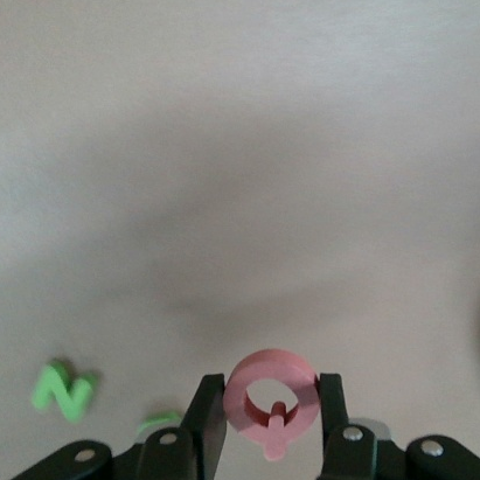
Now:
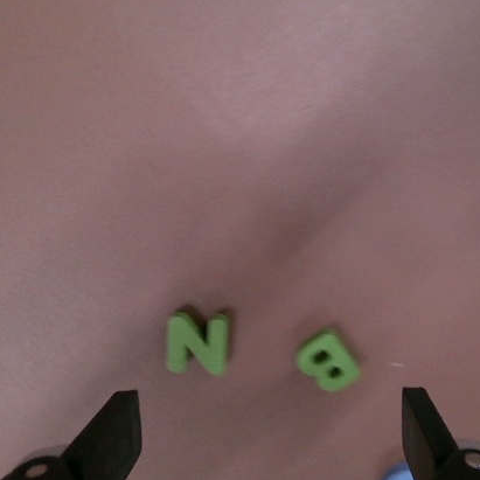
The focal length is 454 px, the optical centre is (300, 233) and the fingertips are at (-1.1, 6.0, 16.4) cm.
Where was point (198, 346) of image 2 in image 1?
[62, 394]
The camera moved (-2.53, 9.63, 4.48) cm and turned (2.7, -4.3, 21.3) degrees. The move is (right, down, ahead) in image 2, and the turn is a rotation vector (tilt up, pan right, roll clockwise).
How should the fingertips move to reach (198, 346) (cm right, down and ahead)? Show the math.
Same point in image 1: (62, 394)
Lens distortion: small
Without the rotation = (62, 394) rotated by (-2.7, 4.3, -21.3) degrees = (175, 482)
Disparity in y = 482 − 346 = 136 px
Pixels from centre = 482 − 233 = 249 px
Depth = (focal length × move down − pixels from centre × move ahead) ÷ disparity = (454 × 9.63 − 249 × 4.48) ÷ 136 = (4372.02 − 1115.52) ÷ 136 = 3256.5 ÷ 136 = 23.9 cm
Right of the camera = (x − centre x) × depth ÷ focal length = (198 − 300) × 23.9 ÷ 454 = -5.4 cm
Down from the camera = (y − centre y) × depth ÷ focal length = (346 − 233) × 23.9 ÷ 454 = 5.9 cm
From the fingertips = (right, down, depth) − fingertips = (-5.4, 5.9, 23.9) − (-1.1, 6.0, 16.4) = (-4.3, -0.1, 7.5) cm
Between the fingers? no
